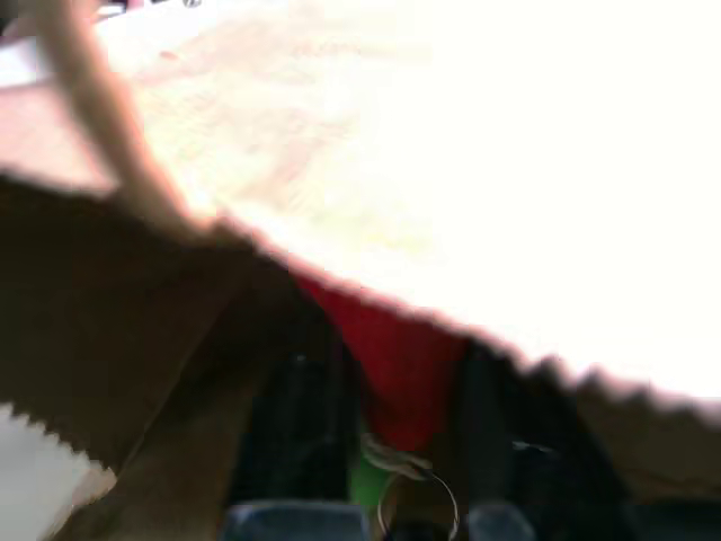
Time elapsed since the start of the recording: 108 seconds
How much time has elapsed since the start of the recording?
A total of 108 seconds has elapsed since the start of the recording.
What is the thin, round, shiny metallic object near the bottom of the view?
A metal ring
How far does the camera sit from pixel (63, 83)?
5.3 cm.
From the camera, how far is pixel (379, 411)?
8.1 cm.
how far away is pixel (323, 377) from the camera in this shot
6.5 cm.
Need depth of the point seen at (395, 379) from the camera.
7.0 cm.
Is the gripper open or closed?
The gripper is open, with a gap between its two fingers.
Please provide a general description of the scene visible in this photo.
The camera looks past a jagged, zigzag-cut edge into a dark brown interior that resembles a paper bag. A red item with a bit of green and a thin metal ring is visible inside, between two dark gripper fingers. The upper part of the view is very bright and overexposed.
